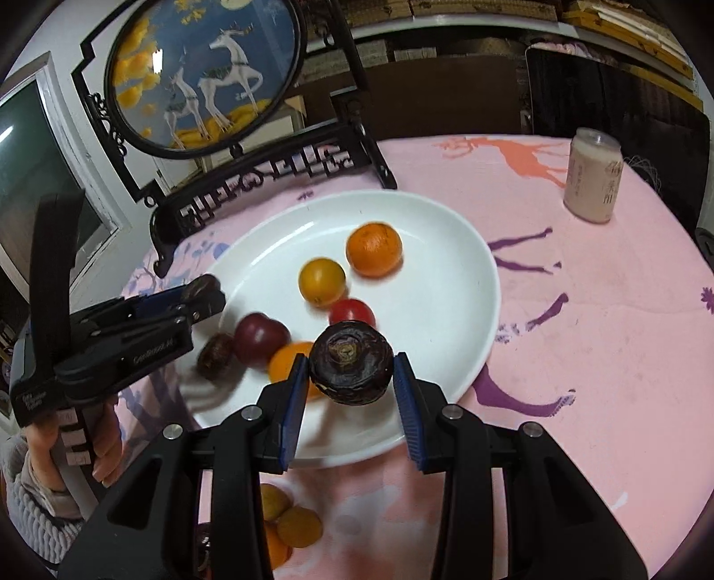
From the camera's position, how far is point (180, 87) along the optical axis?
239 millimetres

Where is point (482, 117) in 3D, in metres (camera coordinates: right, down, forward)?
(0.454, -0.616, 0.752)

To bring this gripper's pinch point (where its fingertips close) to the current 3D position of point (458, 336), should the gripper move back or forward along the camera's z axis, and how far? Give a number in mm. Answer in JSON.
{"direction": "forward", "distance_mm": 32}

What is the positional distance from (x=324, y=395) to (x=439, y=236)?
0.155m

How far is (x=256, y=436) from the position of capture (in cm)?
6.7

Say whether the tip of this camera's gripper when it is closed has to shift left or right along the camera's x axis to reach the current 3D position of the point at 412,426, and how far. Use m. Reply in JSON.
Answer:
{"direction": "right", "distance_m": 0.017}

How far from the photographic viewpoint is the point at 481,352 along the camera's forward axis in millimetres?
129

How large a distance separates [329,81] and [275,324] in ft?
3.482

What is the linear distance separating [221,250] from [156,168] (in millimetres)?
1152

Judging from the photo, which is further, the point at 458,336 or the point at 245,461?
the point at 458,336

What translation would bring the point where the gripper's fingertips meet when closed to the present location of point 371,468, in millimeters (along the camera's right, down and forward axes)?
(9, 64, 3)

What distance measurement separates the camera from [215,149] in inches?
12.52

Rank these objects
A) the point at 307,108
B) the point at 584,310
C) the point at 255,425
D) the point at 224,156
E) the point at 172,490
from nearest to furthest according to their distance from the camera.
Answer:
the point at 172,490 → the point at 255,425 → the point at 584,310 → the point at 307,108 → the point at 224,156

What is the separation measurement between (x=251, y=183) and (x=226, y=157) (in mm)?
1017

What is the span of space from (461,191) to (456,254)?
13.5cm

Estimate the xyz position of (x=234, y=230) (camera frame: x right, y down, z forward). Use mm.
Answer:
(-174, -89, 367)

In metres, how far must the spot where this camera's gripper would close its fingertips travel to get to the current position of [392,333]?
0.063

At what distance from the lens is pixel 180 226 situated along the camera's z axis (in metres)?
0.399

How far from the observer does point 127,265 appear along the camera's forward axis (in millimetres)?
935

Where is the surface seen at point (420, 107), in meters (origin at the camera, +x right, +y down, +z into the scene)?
(0.241, -0.669, 0.814)

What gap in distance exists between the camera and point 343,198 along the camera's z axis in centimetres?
27.9

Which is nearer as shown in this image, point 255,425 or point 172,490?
point 172,490

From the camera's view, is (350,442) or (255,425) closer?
(255,425)

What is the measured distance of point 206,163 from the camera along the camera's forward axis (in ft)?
3.814

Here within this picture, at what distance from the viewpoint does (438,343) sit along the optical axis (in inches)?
6.62

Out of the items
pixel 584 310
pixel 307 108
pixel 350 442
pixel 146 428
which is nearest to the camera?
pixel 350 442

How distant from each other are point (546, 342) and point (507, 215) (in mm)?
147
